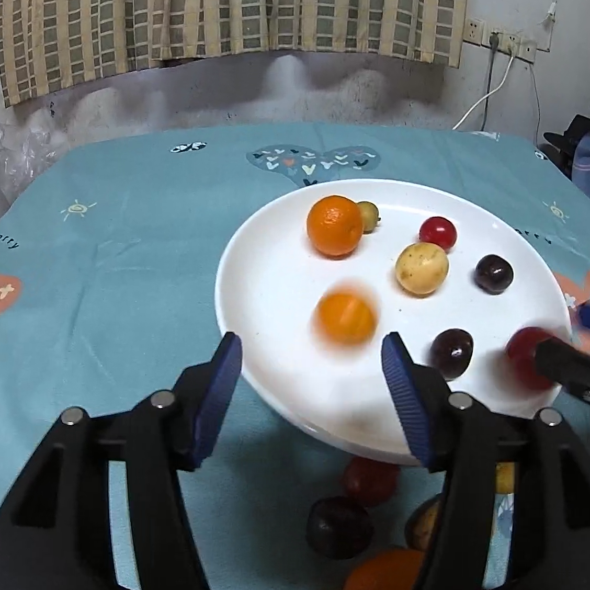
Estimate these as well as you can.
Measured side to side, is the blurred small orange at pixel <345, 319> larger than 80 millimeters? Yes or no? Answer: no
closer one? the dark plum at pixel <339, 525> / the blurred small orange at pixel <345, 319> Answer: When the dark plum at pixel <339, 525> and the blurred small orange at pixel <345, 319> are compared by distance to the camera, the closer is the dark plum.
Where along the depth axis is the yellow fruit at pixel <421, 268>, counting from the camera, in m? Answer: In camera coordinates, the yellow fruit at pixel <421, 268> has a depth of 0.212 meters.
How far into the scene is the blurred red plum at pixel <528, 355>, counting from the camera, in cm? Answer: The blurred red plum at pixel <528, 355> lies at roughly 14.4 centimeters from the camera.
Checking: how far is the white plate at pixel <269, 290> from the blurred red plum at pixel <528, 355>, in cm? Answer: distance from the white plate at pixel <269, 290> to the blurred red plum at pixel <528, 355> is roughly 17.5 centimeters
